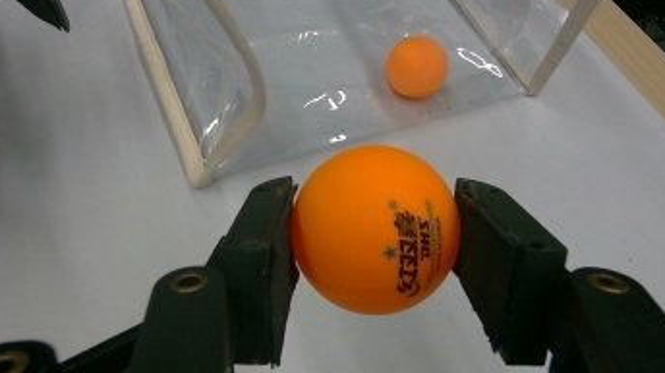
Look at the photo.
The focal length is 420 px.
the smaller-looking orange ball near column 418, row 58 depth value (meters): 0.26
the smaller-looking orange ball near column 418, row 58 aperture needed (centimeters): 4
